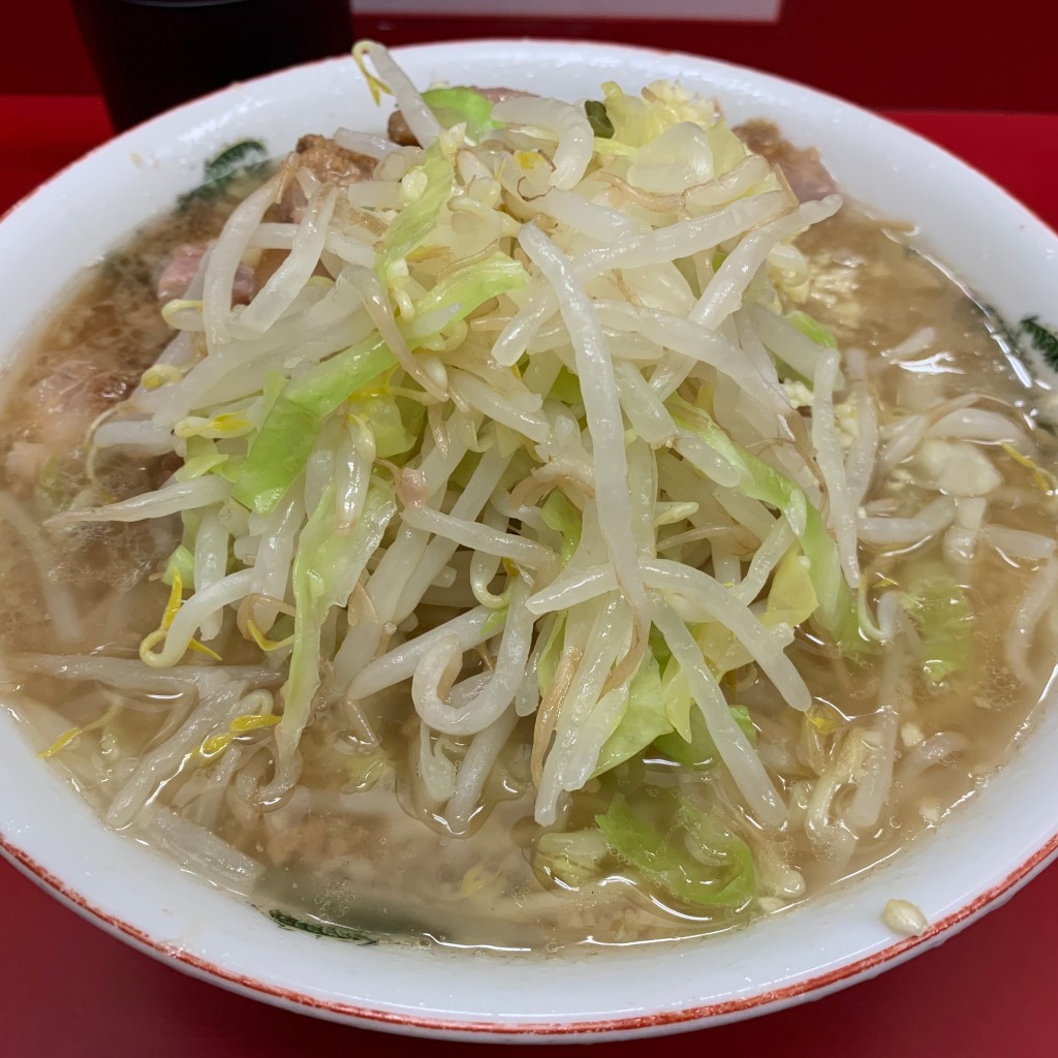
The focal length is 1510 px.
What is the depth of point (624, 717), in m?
0.28
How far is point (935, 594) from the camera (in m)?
0.32
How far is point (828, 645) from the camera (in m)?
0.31
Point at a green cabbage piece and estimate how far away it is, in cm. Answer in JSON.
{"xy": [351, 378], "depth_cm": 27.1}
